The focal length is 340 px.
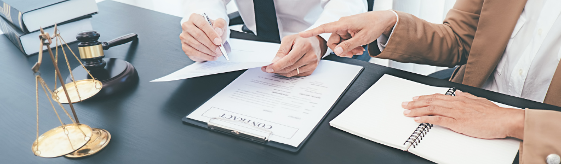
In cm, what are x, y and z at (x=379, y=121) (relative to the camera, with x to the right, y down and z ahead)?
(21, 8, 72)

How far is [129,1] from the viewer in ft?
9.57

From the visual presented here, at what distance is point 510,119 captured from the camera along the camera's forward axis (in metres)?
0.66

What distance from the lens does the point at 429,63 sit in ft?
3.74

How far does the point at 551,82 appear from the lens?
2.99ft

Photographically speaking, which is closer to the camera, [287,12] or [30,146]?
[30,146]

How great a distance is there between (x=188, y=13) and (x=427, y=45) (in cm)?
88

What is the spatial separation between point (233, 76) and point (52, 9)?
697 mm

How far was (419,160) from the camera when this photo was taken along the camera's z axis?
0.62 metres

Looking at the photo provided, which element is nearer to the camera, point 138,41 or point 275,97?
point 275,97

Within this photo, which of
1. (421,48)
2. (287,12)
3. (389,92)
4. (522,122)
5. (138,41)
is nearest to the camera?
(522,122)

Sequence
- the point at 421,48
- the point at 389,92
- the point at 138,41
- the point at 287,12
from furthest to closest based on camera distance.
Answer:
the point at 287,12, the point at 138,41, the point at 421,48, the point at 389,92

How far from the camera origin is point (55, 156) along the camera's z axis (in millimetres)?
578

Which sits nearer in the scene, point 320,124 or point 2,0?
point 320,124

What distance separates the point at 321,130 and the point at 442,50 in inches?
25.1

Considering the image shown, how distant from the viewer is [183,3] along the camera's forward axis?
4.77 ft

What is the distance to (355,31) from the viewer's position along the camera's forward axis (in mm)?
993

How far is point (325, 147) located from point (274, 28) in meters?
0.95

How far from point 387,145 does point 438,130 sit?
120 mm

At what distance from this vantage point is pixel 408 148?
0.64 m

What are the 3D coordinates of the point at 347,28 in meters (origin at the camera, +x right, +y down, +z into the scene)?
(0.19, -0.15, 0.97)

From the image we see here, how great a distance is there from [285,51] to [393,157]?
0.48m

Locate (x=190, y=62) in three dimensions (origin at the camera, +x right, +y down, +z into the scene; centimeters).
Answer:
(-29, -6, 110)
